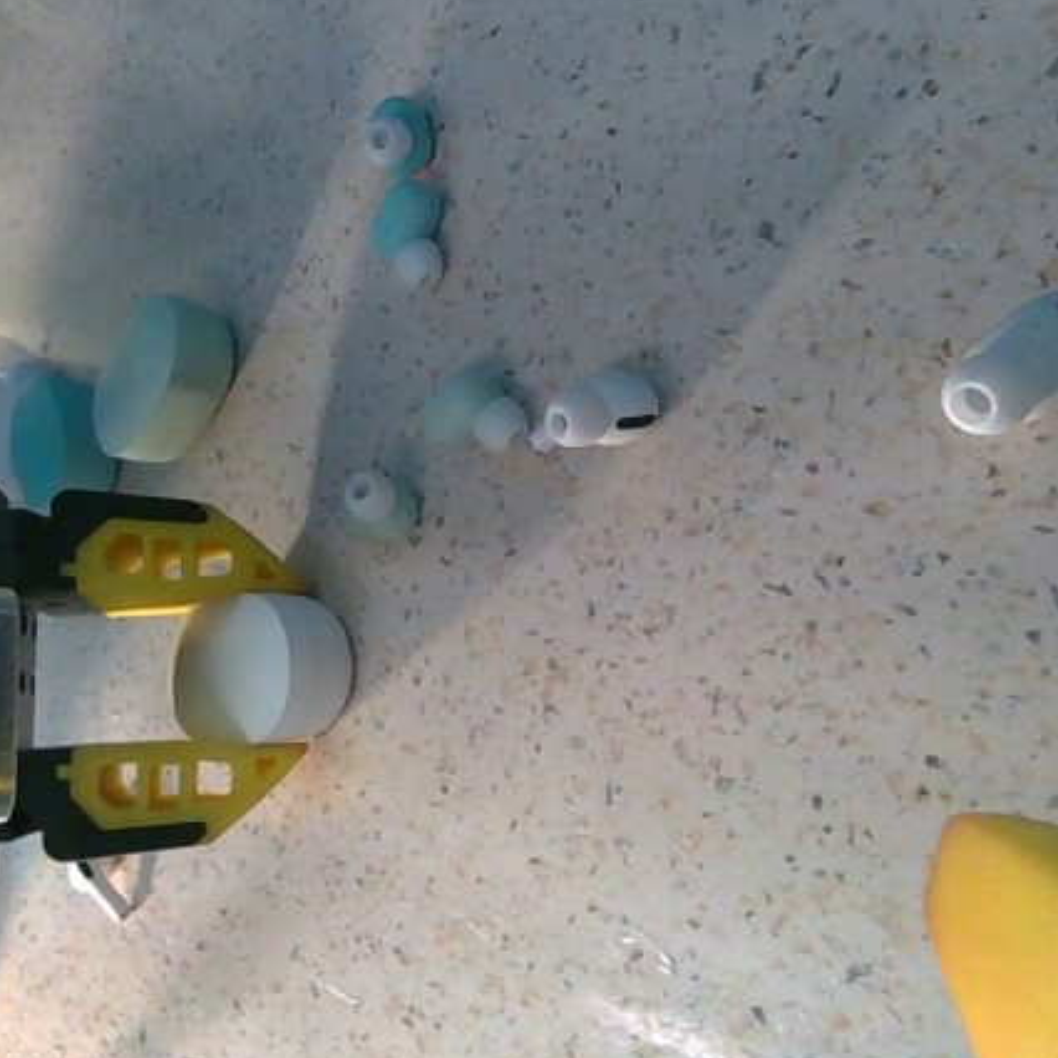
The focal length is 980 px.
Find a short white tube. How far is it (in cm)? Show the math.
Pixel: (1034, 358)
Edge pixels: (1004, 324), (1054, 395)
Span in the image = sqrt((1054 - 1004)^2 + (395 - 324)^2) = 87 px
Real span: about 1.2 cm
Distance from the camera = focal length * real span / span in the image = 980 * 1.2 / 87 = 13.5 cm
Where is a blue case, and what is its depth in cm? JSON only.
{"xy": [40, 428], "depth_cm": 36.0}
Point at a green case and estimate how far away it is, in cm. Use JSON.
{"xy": [165, 381], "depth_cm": 29.9}
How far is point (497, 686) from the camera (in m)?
0.22
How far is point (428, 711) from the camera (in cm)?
23.8
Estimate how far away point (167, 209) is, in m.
0.36
